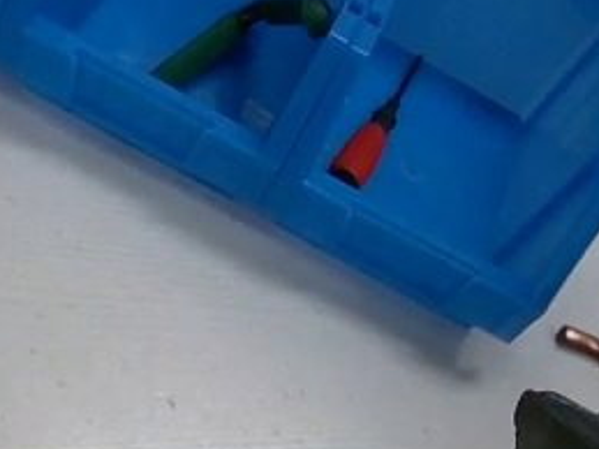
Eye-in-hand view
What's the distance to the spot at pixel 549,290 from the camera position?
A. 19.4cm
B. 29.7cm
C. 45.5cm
C

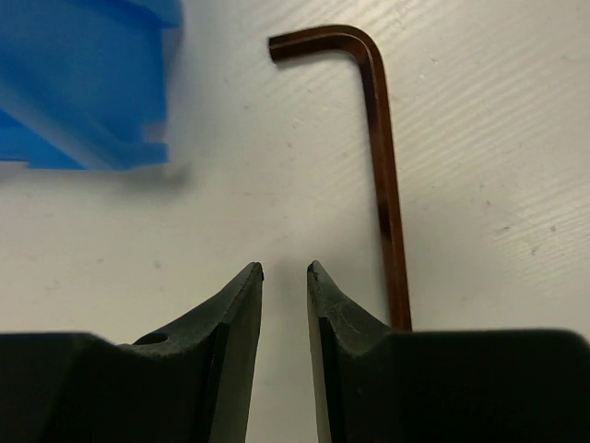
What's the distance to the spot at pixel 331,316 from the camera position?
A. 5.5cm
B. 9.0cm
B

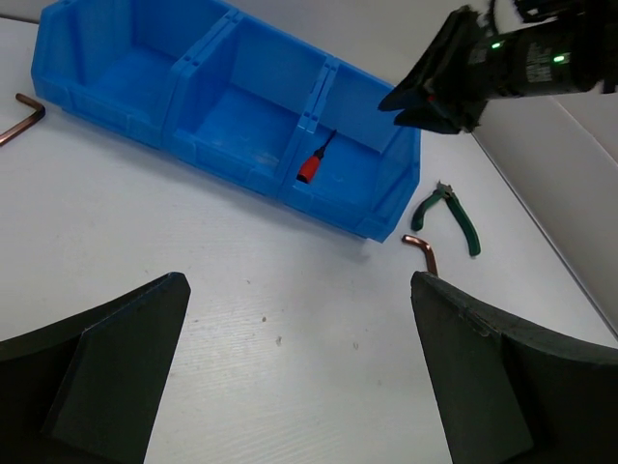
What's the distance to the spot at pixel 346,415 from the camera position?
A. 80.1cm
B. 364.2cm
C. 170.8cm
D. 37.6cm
D

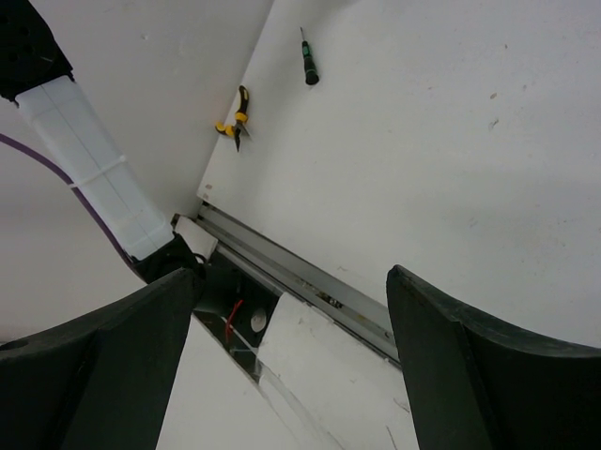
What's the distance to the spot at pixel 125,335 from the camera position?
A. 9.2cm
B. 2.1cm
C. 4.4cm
A

